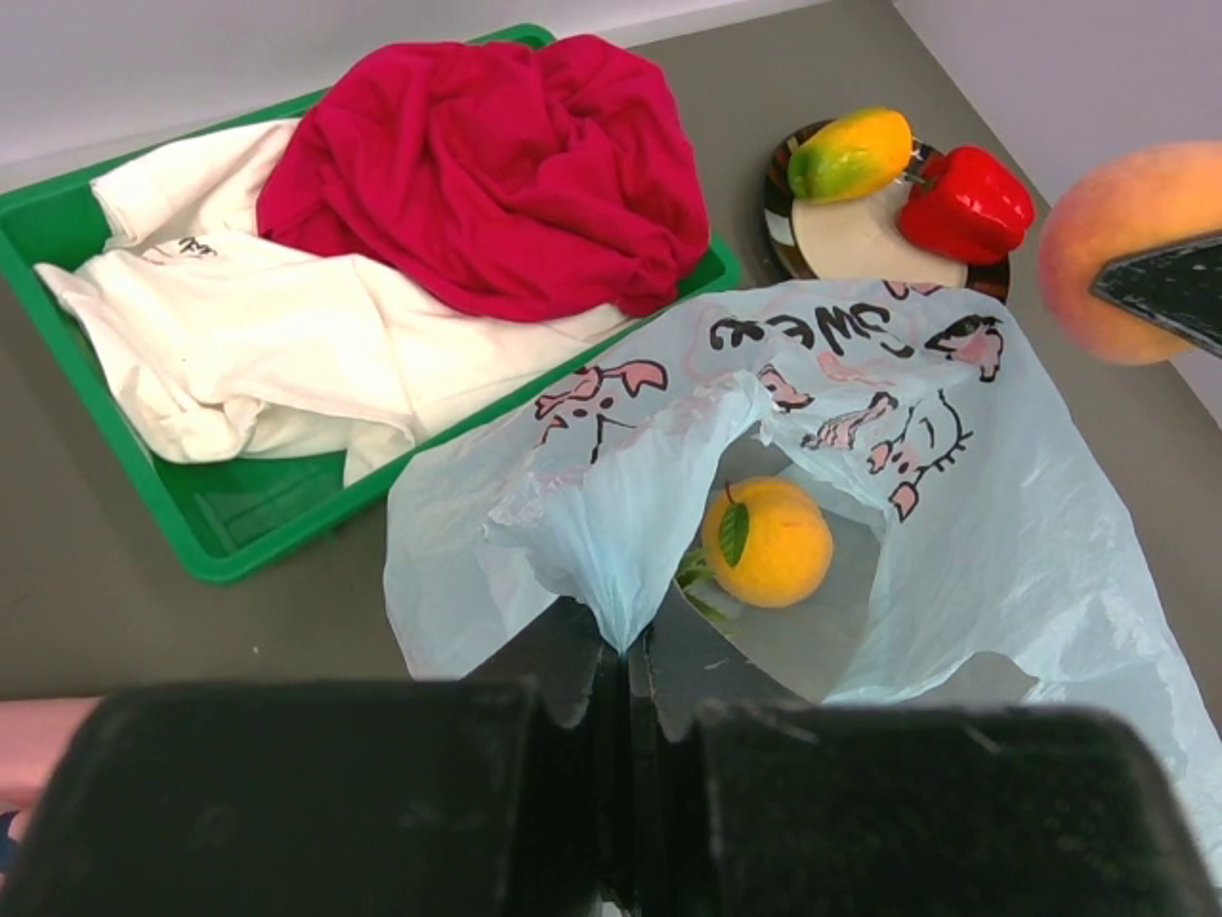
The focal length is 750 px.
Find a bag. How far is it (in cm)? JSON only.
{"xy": [905, 402], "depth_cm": 32.5}
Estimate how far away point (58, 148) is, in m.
0.470
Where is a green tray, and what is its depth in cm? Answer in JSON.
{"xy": [231, 516], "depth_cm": 42.0}
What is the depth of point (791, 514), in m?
0.422
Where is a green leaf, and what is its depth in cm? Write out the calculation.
Pixel: (736, 524)
Endpoints: (726, 561), (740, 504)
Apparent size = sqrt((740 - 726)**2 + (561 - 504)**2) = 59 px
True size ~ 3.4 cm
Depth = focal length * true size / apparent size = 750 * 3.4 / 59 = 43.2 cm
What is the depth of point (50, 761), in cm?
33.4
